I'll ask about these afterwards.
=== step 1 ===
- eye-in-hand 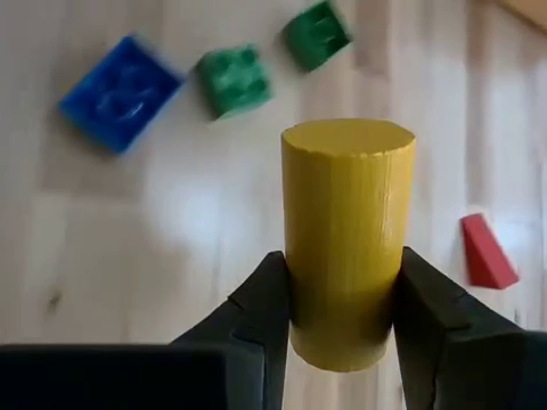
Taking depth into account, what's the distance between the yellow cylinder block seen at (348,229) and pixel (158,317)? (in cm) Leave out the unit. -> 14.7
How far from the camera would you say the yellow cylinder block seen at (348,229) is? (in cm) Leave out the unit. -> 7.6
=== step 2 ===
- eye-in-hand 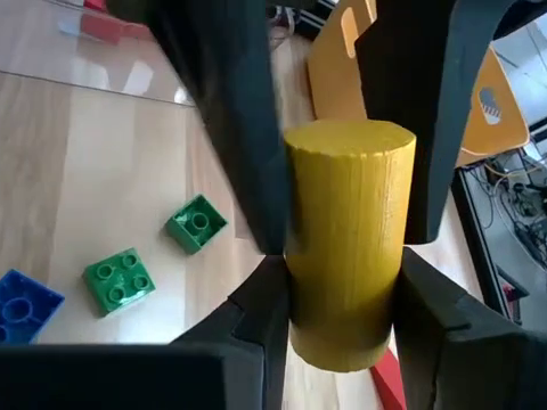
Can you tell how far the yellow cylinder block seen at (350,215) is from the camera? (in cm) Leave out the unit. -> 7.5
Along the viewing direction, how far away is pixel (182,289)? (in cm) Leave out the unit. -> 27.5
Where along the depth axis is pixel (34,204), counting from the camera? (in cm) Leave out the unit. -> 24.6
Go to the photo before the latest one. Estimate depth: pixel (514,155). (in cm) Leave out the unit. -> 36.2
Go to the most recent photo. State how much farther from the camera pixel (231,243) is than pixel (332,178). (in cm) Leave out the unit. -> 24.0
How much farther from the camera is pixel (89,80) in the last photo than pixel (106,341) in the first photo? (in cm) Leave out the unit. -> 11.6
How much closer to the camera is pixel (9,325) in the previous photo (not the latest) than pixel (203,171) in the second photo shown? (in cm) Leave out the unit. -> 16.3
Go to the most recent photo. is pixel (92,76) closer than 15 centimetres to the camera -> Nope
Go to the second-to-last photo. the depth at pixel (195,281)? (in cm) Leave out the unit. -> 20.2
